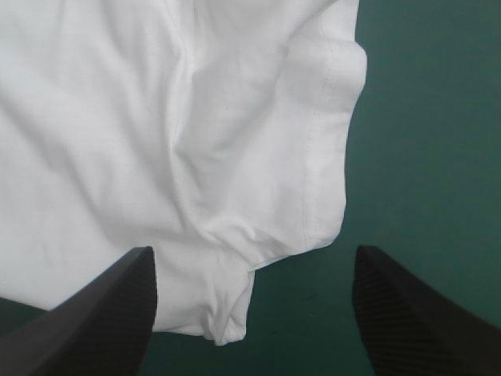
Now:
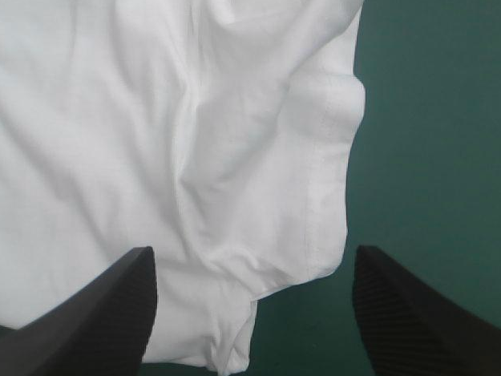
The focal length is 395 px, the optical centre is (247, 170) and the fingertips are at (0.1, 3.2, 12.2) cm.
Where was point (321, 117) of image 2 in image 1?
[321, 85]
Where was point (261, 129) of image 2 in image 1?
[259, 96]
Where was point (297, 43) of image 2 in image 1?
[297, 4]
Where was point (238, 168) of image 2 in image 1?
[235, 137]
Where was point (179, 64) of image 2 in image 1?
[173, 29]
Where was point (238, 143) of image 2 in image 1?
[234, 111]
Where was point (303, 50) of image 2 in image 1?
[303, 11]
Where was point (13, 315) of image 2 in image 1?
[8, 284]
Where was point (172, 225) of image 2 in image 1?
[168, 195]
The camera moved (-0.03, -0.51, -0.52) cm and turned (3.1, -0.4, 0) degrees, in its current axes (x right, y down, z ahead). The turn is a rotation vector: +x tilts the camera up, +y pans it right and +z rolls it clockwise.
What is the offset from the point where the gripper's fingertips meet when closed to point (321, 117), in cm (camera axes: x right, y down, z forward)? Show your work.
Same point in image 1: (321, 85)
Lens distortion: small
Corrected for the turn = (321, 85) rotated by (-3.1, 0.4, 0) degrees = (323, 107)
Shift in y = 107 − 117 = -10 px
Pixels from centre = 107 − 170 = -63 px
Depth = (focal length × move down − pixels from centre × move ahead) ÷ shift = (395 × (-0.51) − (-63) × (-0.52)) ÷ (-10) = (-201.45 − 32.76) ÷ (-10) = -234.21 ÷ (-10) = 23.4 cm
Right of the camera = (x − centre x) × depth ÷ focal length = (321 − 247) × 23.4 ÷ 395 = 4.4 cm
Down from the camera = (y − centre y) × depth ÷ focal length = (117 − 170) × 23.4 ÷ 395 = -3.1 cm
From the fingertips = (right, down, depth) − fingertips = (4.4, -3.1, 23.4) − (0.1, 3.2, 12.2) = (4.3, -6.3, 11.2) cm
Would closing now pinch that exact spot? no
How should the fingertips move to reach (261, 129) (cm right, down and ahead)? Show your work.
Same point in image 1: (259, 96)
Lens distortion: small
Corrected for the turn = (259, 96) rotated by (-3.1, 0.4, 0) degrees = (262, 118)
Shift in y = 118 − 129 = -11 px
Pixels from centre = 118 − 170 = -52 px
Depth = (focal length × move down − pixels from centre × move ahead) ÷ shift = (395 × (-0.51) − (-52) × (-0.52)) ÷ (-11) = (-201.45 − 27.04) ÷ (-11) = -228.49 ÷ (-11) = 20.8 cm
Right of the camera = (x − centre x) × depth ÷ focal length = (261 − 247) × 20.8 ÷ 395 = 0.7 cm
Down from the camera = (y − centre y) × depth ÷ focal length = (129 − 170) × 20.8 ÷ 395 = -2.2 cm
From the fingertips = (right, down, depth) − fingertips = (0.7, -2.2, 20.8) − (0.1, 3.2, 12.2) = (0.6, -5.4, 8.6) cm
Would closing now pinch that exact spot? no
